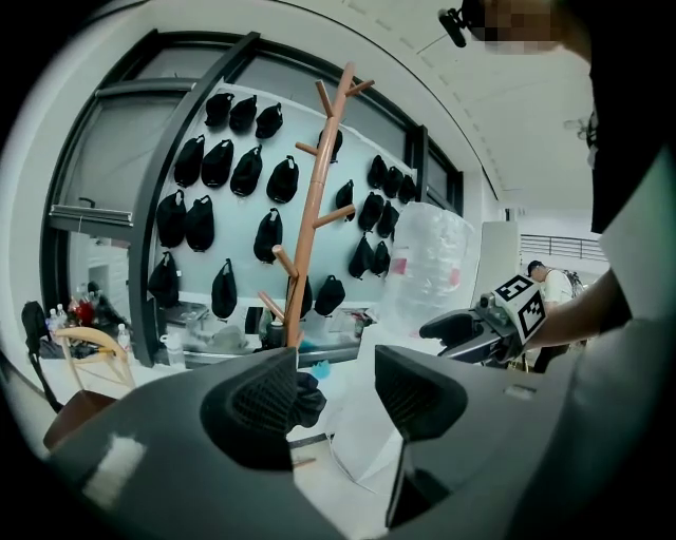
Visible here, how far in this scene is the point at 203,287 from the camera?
0.659m

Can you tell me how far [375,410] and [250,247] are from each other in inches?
36.37

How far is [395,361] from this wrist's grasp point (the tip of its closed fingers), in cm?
4.4

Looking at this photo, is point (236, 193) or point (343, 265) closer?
point (236, 193)

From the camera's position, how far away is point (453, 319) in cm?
24.4

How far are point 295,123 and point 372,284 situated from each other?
3.927 ft

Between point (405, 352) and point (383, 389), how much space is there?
2.8 cm

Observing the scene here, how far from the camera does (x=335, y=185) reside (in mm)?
931

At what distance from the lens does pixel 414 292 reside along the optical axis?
49.1 cm

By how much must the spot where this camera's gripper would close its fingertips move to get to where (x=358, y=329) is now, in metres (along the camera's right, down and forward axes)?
(0.174, 0.502, 1.278)

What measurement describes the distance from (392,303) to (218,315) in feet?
2.659

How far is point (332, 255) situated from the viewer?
983 mm

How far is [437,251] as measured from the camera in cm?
45.8

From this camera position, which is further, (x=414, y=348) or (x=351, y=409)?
(x=351, y=409)

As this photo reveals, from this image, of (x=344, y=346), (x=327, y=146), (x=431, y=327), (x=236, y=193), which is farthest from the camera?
(x=344, y=346)

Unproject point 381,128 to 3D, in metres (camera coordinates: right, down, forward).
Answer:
(0.379, -1.237, 1.105)

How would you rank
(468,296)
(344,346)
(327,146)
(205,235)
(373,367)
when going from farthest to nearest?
1. (468,296)
2. (344,346)
3. (205,235)
4. (373,367)
5. (327,146)

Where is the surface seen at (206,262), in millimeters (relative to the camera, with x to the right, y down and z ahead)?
(-653, -33, 658)

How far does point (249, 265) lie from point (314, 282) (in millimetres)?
376

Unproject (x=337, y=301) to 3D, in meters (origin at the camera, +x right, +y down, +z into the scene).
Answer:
(-0.007, 0.199, 0.959)

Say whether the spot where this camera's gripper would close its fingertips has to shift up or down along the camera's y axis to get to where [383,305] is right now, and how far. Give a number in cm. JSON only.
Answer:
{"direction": "down", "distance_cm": 9.0}

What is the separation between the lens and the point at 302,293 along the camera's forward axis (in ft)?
1.078

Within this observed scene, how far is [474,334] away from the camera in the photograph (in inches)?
8.10

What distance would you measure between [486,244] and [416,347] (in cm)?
178.0

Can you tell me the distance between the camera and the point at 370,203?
1012 millimetres

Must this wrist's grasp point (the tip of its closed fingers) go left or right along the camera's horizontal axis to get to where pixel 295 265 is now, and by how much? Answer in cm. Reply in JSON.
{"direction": "left", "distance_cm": 9.6}

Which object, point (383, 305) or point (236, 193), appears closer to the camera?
point (383, 305)
